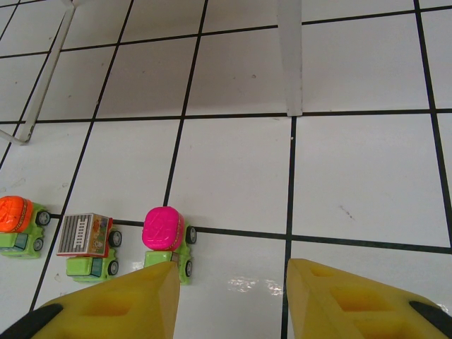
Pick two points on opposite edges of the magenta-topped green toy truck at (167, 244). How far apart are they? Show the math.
Actual size ≈ 3.4 cm
Edge pixels: (142, 241), (189, 247)
Apparent size = √((189 − 142)² + (247 − 241)²) = 47 px
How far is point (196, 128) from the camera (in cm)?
24.9
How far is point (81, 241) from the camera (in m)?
0.19
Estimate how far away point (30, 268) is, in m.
0.24
